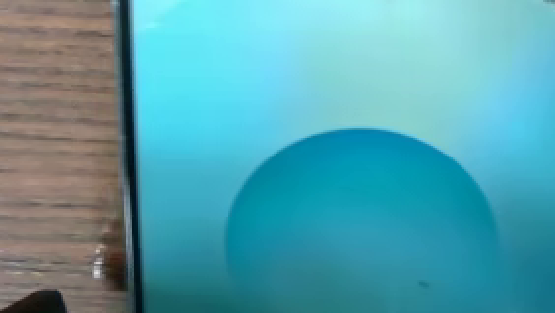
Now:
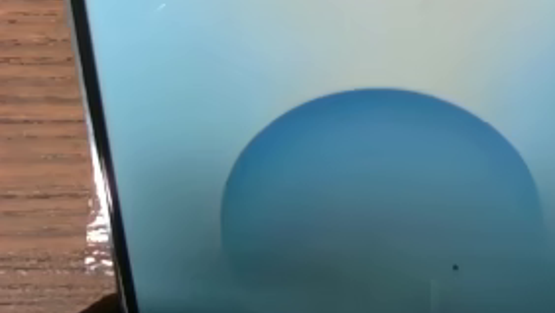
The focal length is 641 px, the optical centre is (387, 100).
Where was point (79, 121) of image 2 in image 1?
[108, 141]
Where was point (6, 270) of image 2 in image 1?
[22, 271]
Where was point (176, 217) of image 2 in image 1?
[189, 227]
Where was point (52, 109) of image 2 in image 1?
[84, 129]
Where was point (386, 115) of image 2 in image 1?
[374, 150]
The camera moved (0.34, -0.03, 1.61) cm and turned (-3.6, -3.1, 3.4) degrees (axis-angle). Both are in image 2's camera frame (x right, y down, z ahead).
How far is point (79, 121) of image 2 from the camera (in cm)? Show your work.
Match in image 1: (108, 141)
Lens distortion: small
Corrected for the turn = (108, 141) rotated by (3.6, 3.1, -3.4) degrees = (151, 115)
Parallax in x = 151 − 79 = 72 px
Pixels from centre = 151 − 387 = -236 px
Depth = (focal length × move right − pixels from centre × move ahead) ÷ parallax = (641 × 0.34 − (-236) × 1.61) ÷ 72 = (217.94 − (-379.96)) ÷ 72 = 597.9 ÷ 72 = 8.3 cm
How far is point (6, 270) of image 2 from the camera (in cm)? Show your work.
Match in image 1: (22, 271)
Lens distortion: small
Corrected for the turn = (22, 271) rotated by (3.6, 3.1, -3.4) degrees = (81, 244)
Parallax in x = 81 − 6 = 75 px
Pixels from centre = 81 − 387 = -306 px
Depth = (focal length × move right − pixels from centre × move ahead) ÷ parallax = (641 × 0.34 − (-306) × 1.61) ÷ 75 = (217.94 − (-492.66)) ÷ 75 = 710.6 ÷ 75 = 9.5 cm
